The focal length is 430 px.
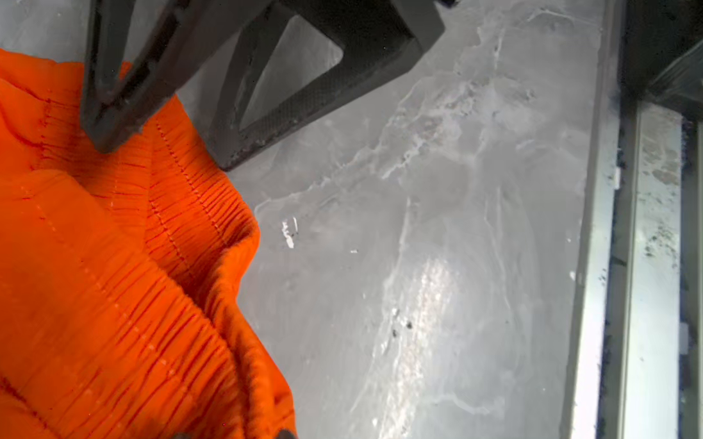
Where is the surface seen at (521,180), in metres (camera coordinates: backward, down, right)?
(-0.237, -0.018, 0.077)

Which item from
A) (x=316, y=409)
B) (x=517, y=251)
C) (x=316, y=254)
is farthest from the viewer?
(x=517, y=251)

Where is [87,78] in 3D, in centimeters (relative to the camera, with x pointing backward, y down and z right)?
(-10.1, -3.6, -7.1)

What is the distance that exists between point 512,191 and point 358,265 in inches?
3.38

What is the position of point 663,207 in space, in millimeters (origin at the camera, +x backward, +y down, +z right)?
(-251, -6, 140)

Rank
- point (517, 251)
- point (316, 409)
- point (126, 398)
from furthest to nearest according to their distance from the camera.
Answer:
1. point (517, 251)
2. point (316, 409)
3. point (126, 398)

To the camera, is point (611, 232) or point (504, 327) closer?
point (504, 327)

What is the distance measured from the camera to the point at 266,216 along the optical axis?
19.2cm

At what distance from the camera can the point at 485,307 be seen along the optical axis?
0.208 meters

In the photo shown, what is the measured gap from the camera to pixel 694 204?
10.09 inches

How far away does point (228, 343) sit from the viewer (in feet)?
0.387

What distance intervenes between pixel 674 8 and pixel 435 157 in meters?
0.164

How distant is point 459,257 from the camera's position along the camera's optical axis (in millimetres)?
213

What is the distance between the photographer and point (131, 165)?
0.531ft

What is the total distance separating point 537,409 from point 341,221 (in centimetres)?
10.3

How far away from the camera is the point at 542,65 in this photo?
0.269 meters

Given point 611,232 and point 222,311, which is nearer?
point 222,311

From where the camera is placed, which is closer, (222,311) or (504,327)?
(222,311)

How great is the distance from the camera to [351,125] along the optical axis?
22.2 cm

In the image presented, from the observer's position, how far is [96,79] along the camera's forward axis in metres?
0.100

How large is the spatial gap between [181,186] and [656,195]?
226 mm

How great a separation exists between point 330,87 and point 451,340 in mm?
112

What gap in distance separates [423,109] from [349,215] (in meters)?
0.071
